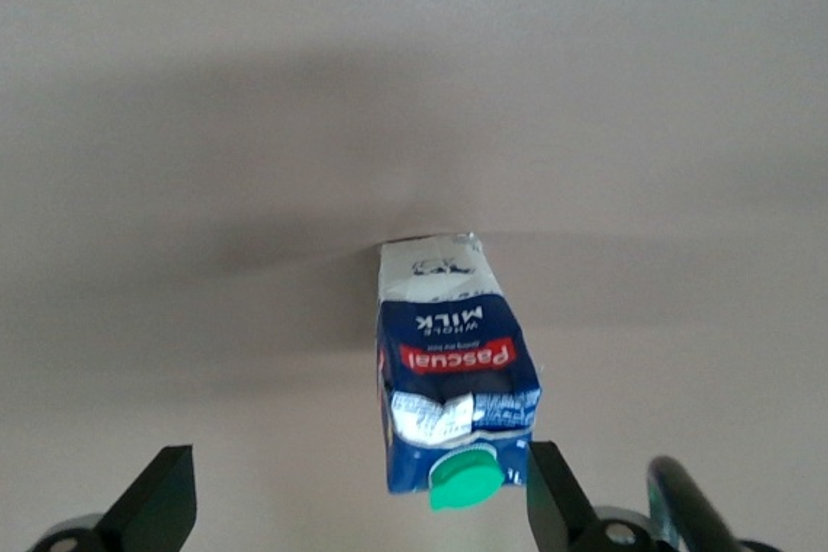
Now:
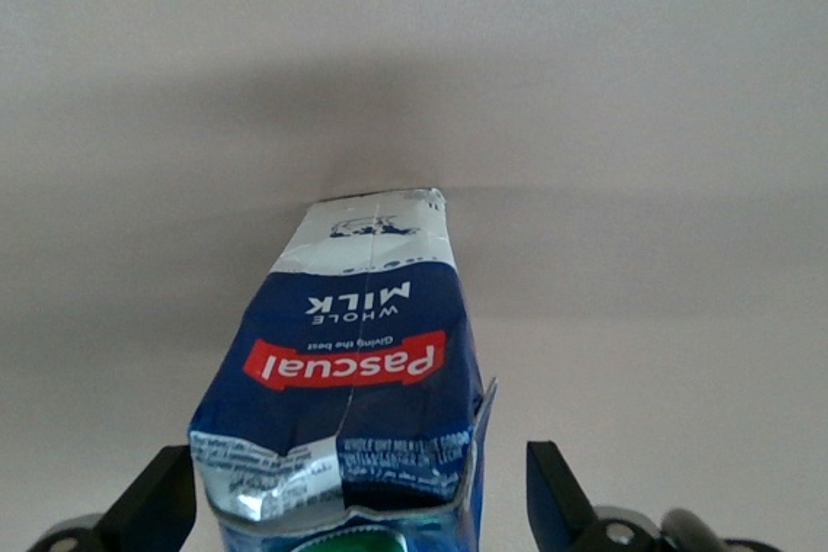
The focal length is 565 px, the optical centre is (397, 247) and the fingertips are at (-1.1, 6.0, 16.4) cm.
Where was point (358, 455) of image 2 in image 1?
[483, 403]
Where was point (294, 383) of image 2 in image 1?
[428, 370]
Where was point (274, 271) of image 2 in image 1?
[385, 300]
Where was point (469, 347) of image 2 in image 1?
[525, 346]
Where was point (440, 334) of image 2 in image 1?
[508, 339]
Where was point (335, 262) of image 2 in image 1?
[424, 293]
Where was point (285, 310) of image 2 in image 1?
[405, 326]
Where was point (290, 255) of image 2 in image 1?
[390, 288]
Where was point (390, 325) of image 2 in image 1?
[475, 334]
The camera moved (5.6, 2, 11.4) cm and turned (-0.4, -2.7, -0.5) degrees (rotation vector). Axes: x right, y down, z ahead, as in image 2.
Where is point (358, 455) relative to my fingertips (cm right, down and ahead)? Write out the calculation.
In image 1: (483, 403)
Lens distortion: small
With the camera's turn undone = (483, 403) rotated by (0.4, 2.7, 0.5) degrees = (509, 401)
Parallax in x = 509 - 358 = 151 px
Pixels from centre = 509 - 397 = 112 px
Depth = (focal length · move right - pixels from centre · move ahead) / parallax = (565 · 5.6 - 112 · 11.4) / 151 = (3164 - 1276.8) / 151 = 1887.2 / 151 = 12.5 cm
Right of the camera = (x - centre x) · depth / focal length = (358 - 397) · 12.5 / 565 = -0.9 cm
Down from the camera = (y - centre y) · depth / focal length = (455 - 247) · 12.5 / 565 = 4.6 cm
From the fingertips = (right, down, depth) - fingertips = (-0.9, 4.6, 12.5) - (-1.1, 6.0, 16.4) = (0.2, -1.4, -3.9) cm
Between the fingers? maybe
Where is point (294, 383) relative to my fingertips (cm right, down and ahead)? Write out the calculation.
In image 1: (428, 370)
Lens distortion: small
With the camera's turn undone = (428, 370) rotated by (0.4, 2.7, 0.5) degrees = (454, 367)
Parallax in x = 454 - 294 = 160 px
Pixels from centre = 454 - 397 = 57 px
Depth = (focal length · move right - pixels from centre · move ahead) / parallax = (565 · 5.6 - 57 · 11.4) / 160 = (3164 - 649.8) / 160 = 2514.2 / 160 = 15.7 cm
Right of the camera = (x - centre x) · depth / focal length = (294 - 397) · 15.7 / 565 = -2.9 cm
Down from the camera = (y - centre y) · depth / focal length = (383 - 247) · 15.7 / 565 = 3.8 cm
From the fingertips = (right, down, depth) - fingertips = (-2.9, 3.8, 15.7) - (-1.1, 6.0, 16.4) = (-1.8, -2.2, -0.7) cm
Between the fingers? no
